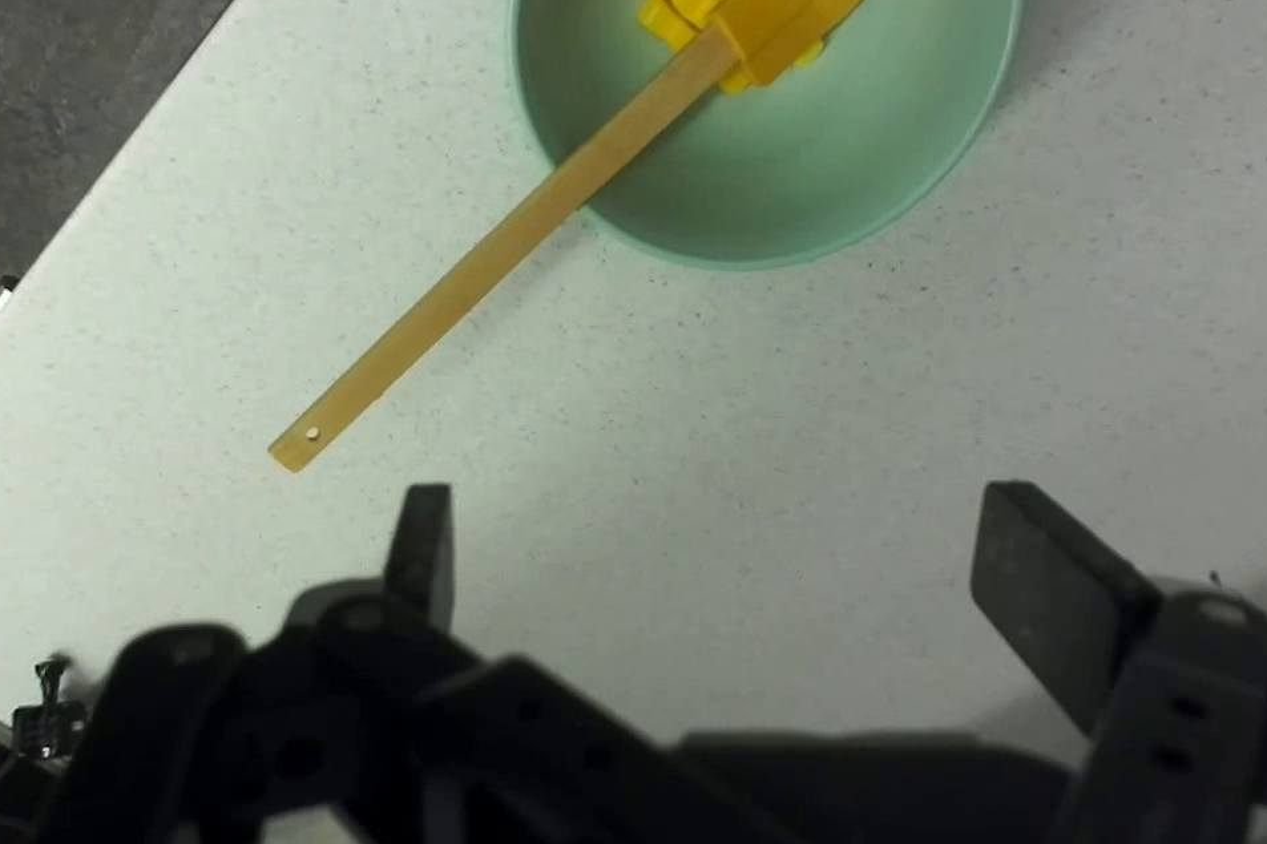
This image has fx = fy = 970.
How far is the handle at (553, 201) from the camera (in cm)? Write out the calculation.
True size ≈ 22.3 cm
Edge pixels: (277, 459), (729, 39)
Size in the image = sqrt((729 - 277)^2 + (459 - 39)^2) = 617 px
Depth = focal length * true size / size in the image = 970 * 22.3 / 617 = 35.1 cm
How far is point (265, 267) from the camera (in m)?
0.49
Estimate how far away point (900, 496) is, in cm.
52.6
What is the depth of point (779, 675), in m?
0.60
